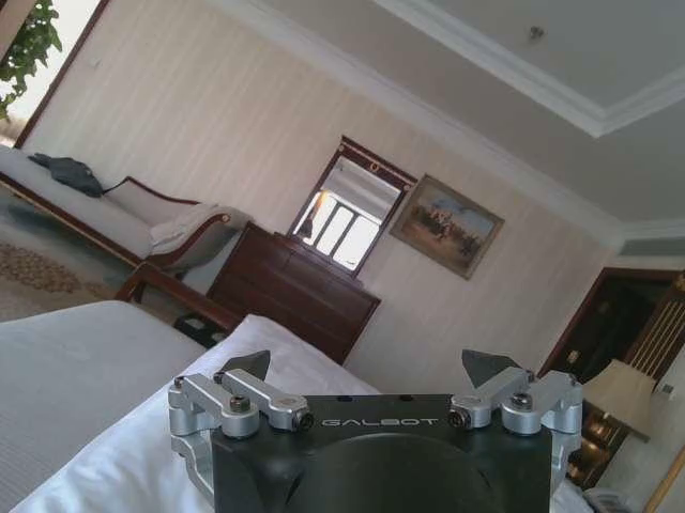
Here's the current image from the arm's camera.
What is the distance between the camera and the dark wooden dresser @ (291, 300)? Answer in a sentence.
The estimated depth of the dark wooden dresser @ (291, 300) from the camera is 319.3 centimetres.
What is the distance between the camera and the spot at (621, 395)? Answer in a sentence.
The estimated depth of the spot at (621, 395) from the camera is 228.8 centimetres.
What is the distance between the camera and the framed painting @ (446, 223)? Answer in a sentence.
The estimated depth of the framed painting @ (446, 223) from the camera is 365.2 centimetres.
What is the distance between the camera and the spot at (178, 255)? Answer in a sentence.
The estimated depth of the spot at (178, 255) from the camera is 288.8 centimetres.
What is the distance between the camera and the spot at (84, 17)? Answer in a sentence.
The estimated depth of the spot at (84, 17) from the camera is 381.6 centimetres.
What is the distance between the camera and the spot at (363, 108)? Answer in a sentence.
The estimated depth of the spot at (363, 108) from the camera is 364.0 centimetres.
